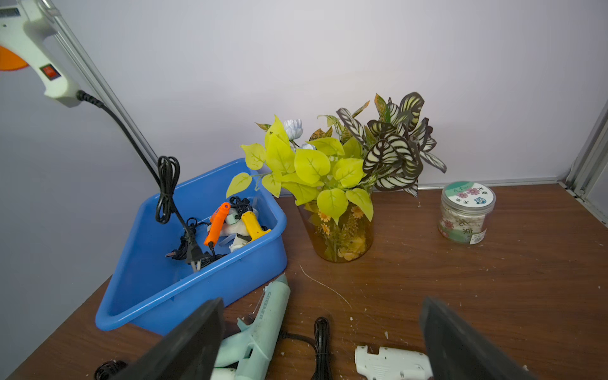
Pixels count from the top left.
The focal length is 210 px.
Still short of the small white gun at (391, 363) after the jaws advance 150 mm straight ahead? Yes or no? No.
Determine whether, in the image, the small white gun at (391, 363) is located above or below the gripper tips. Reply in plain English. The small white gun at (391, 363) appears below the gripper tips in the image.
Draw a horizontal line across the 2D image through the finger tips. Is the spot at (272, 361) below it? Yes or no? Yes.
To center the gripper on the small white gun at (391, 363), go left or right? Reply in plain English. The lateral correction needed for the small white gun at (391, 363) is to the right.
